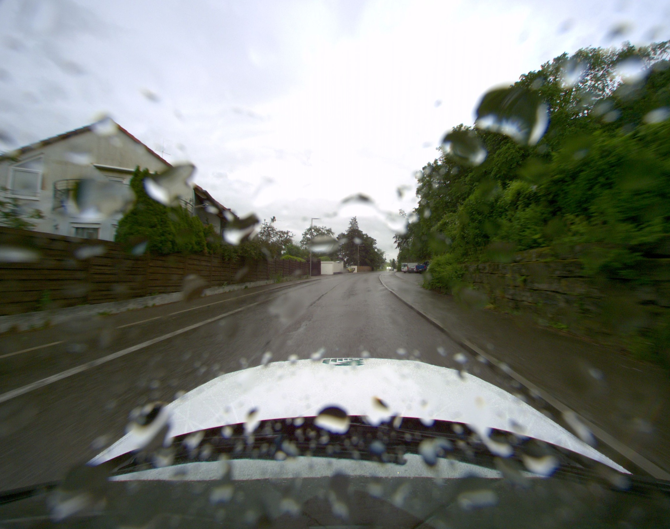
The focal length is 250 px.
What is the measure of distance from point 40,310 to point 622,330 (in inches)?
462

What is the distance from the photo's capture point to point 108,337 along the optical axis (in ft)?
18.2

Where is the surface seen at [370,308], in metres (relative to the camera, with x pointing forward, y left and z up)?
(8.96, -1.10, -1.61)

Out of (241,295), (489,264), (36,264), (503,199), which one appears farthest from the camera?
(241,295)

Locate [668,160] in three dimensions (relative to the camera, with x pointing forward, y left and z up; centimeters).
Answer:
(438, -575, 177)

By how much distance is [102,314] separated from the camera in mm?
6939

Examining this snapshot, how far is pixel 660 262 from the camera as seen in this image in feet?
12.5

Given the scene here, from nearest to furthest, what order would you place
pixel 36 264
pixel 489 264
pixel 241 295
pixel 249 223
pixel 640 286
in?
pixel 640 286 < pixel 36 264 < pixel 489 264 < pixel 241 295 < pixel 249 223

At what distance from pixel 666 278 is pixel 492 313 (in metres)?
3.70

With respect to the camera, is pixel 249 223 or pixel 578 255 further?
pixel 249 223

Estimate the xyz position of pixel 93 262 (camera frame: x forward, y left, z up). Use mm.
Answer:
(6903, 6778, 20)

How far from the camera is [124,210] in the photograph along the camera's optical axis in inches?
406

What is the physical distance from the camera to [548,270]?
5.98m

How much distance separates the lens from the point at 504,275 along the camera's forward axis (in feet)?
25.9

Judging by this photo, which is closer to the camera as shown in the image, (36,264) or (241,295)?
(36,264)

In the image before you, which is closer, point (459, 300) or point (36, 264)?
point (36, 264)

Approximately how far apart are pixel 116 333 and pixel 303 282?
60.7 feet

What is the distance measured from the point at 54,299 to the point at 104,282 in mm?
1172

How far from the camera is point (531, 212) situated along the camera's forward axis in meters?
7.41

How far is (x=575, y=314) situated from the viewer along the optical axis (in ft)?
16.7

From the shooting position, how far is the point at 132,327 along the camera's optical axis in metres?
6.23

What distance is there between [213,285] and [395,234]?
6095cm

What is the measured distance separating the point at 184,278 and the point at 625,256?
12939 millimetres
